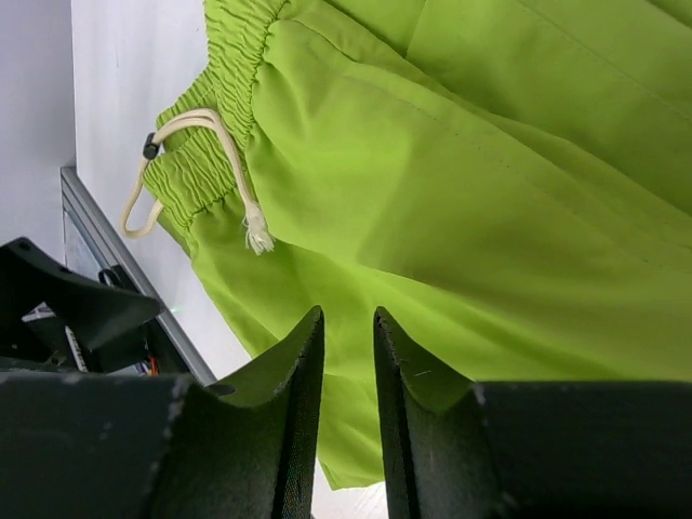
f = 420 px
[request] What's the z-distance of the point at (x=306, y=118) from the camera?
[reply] 180 mm.
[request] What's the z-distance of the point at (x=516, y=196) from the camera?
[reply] 132 mm.
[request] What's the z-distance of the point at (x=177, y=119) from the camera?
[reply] 275 mm.
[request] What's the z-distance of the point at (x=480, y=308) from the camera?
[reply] 155 mm.
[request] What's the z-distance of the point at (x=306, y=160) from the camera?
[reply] 193 mm.
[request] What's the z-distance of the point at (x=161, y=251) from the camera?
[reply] 467 mm.
